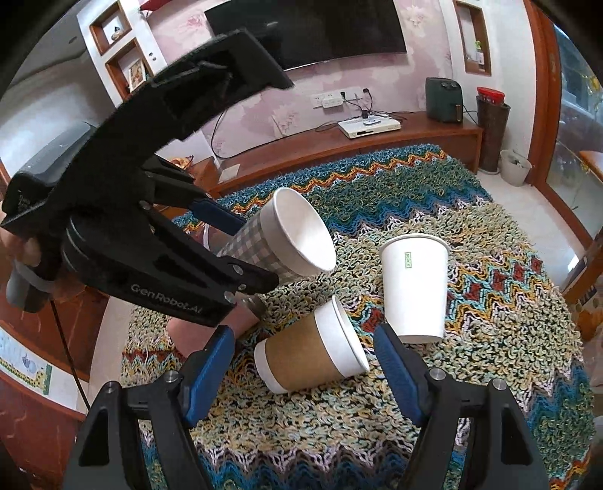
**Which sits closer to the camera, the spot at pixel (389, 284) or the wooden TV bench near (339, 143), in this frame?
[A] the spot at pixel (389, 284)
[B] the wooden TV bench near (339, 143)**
A

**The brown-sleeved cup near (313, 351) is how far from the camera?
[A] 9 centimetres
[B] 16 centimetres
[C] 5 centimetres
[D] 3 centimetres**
B

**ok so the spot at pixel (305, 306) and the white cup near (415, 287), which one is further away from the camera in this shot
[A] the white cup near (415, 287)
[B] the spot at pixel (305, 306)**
B

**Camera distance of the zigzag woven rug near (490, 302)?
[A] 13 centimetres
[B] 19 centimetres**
B

